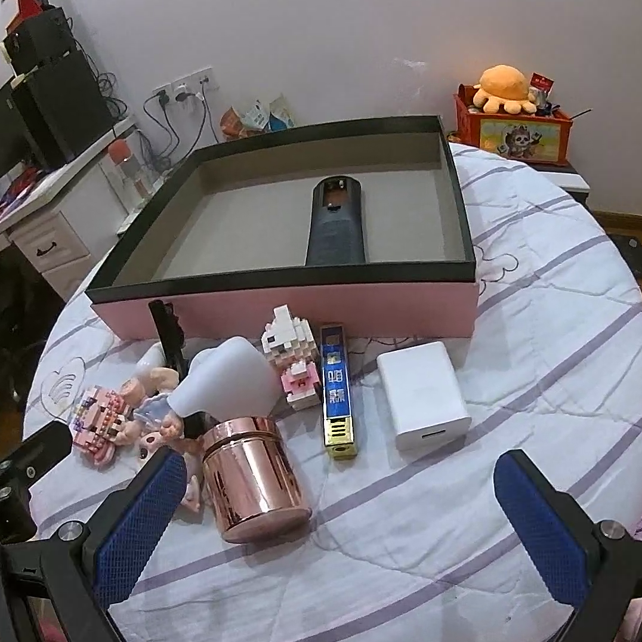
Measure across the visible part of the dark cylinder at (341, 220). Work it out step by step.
Physical span ≈ 4.3 cm
Edges: (310, 221), (362, 220)
Apparent span = √((362 - 310)² + (221 - 220)²) = 52 px
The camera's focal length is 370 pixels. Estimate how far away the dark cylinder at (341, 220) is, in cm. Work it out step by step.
Distance from the camera = focal length × physical span / apparent span = 370 × 4.3 / 52 = 30.6 cm
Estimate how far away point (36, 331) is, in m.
1.417
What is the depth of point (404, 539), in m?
0.157
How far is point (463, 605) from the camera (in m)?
0.131
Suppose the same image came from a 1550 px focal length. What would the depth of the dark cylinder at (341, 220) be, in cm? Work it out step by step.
Distance from the camera = focal length × physical span / apparent span = 1550 × 4.3 / 52 = 128.2 cm
